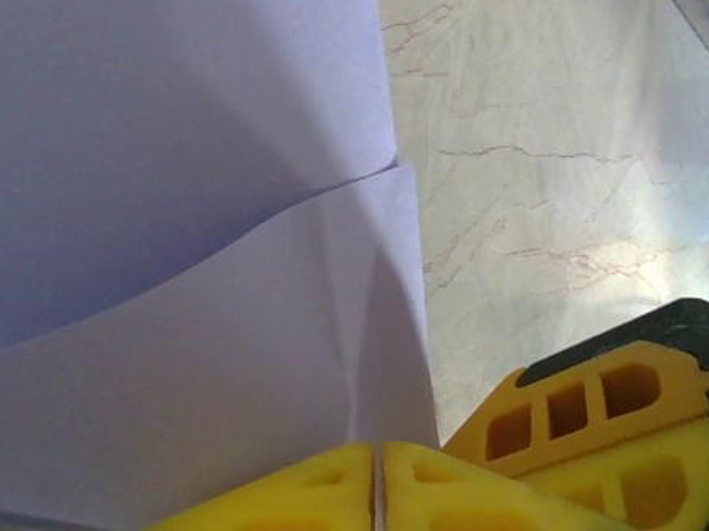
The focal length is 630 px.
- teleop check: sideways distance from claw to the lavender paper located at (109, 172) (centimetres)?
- Best guess: 3.2 centimetres left.
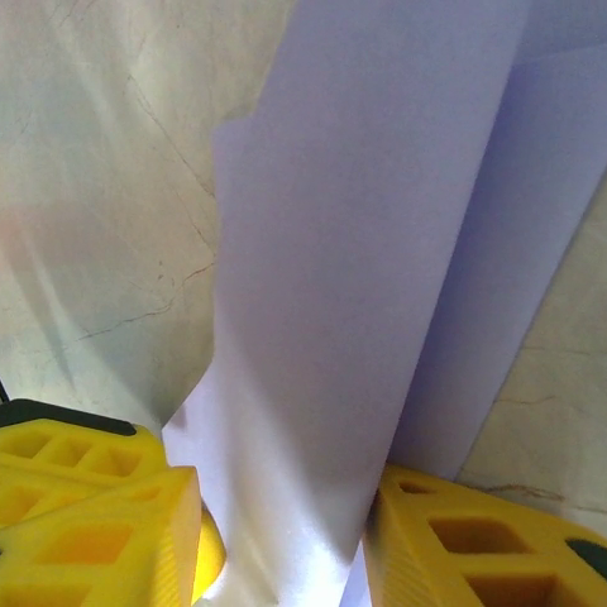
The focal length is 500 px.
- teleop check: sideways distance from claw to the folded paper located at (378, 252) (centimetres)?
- Best guess: 1.5 centimetres right.
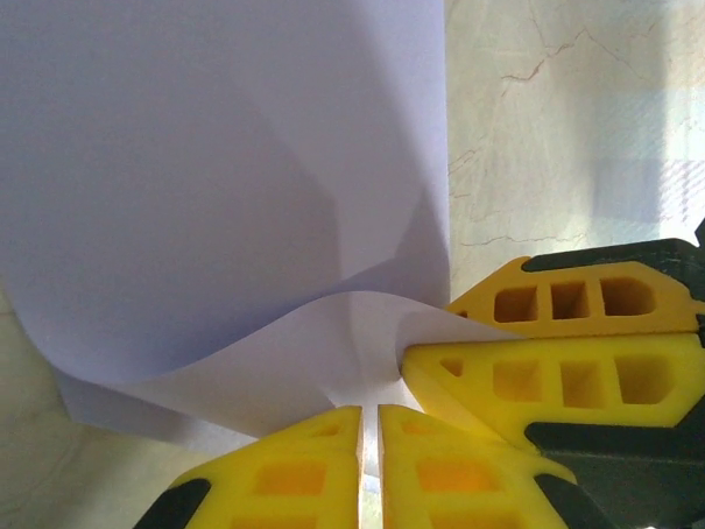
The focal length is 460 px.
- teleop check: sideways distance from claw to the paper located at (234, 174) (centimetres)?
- Best guess: 2.3 centimetres left.
